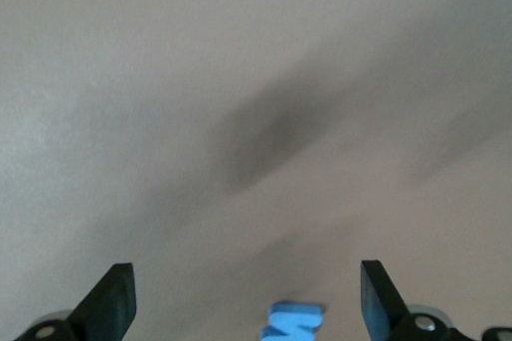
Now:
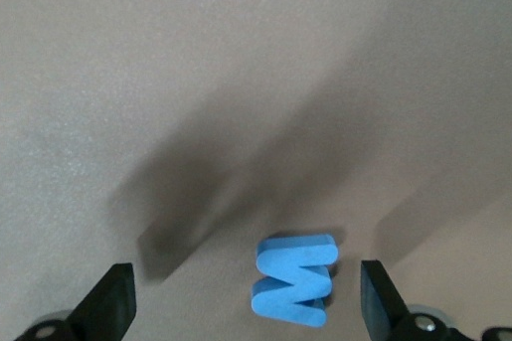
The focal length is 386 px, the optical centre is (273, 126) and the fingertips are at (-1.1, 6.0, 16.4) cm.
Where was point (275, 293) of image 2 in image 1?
[276, 339]
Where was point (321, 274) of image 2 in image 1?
[308, 332]
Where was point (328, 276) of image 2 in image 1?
[312, 333]
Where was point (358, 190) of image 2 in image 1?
[341, 282]
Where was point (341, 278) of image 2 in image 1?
[321, 333]
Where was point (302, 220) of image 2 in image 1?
[301, 295]
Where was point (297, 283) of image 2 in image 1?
[292, 335]
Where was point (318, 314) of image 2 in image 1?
out of view
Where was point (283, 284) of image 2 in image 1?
[283, 334]
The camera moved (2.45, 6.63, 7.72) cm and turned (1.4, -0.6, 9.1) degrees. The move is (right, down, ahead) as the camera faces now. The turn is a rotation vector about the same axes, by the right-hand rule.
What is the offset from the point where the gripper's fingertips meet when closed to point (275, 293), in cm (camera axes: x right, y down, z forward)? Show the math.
Same point in image 1: (276, 339)
Lens distortion: small
Corrected for the turn = (276, 339) rotated by (-1.4, 0.6, -9.1) degrees = (315, 348)
Disparity in y = 348 − 293 = 55 px
Pixels from centre = 348 − 126 = 222 px
Depth = (focal length × move down − pixels from centre × move ahead) / disparity = (386 × 6.63 − 222 × 7.72) / 55 = (2559.18 − 1713.84) / 55 = 845.34 / 55 = 15.4 cm
Right of the camera = (x − centre x) × depth / focal length = (275 − 273) × 15.4 / 386 = 0.1 cm
Down from the camera = (y − centre y) × depth / focal length = (293 − 126) × 15.4 / 386 = 6.7 cm
Offset = (right, down, depth) − fingertips = (0.1, 6.7, 15.4) − (-1.1, 6.0, 16.4) = (1.2, 0.7, -1.0) cm
Between the fingers? yes
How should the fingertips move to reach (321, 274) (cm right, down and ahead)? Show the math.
Same point in image 1: (308, 332)
Lens distortion: small
Corrected for the turn = (308, 332) rotated by (-1.4, 0.6, -9.1) degrees = (346, 336)
Disparity in y = 336 − 274 = 62 px
Pixels from centre = 336 − 126 = 210 px
Depth = (focal length × move down − pixels from centre × move ahead) / disparity = (386 × 6.63 − 210 × 7.72) / 62 = (2559.18 − 1621.2) / 62 = 937.98 / 62 = 15.1 cm
Right of the camera = (x − centre x) × depth / focal length = (321 − 273) × 15.1 / 386 = 1.9 cm
Down from the camera = (y − centre y) × depth / focal length = (274 − 126) × 15.1 / 386 = 5.8 cm
Offset = (right, down, depth) − fingertips = (1.9, 5.8, 15.1) − (-1.1, 6.0, 16.4) = (3.0, -0.2, -1.3) cm
Between the fingers? maybe
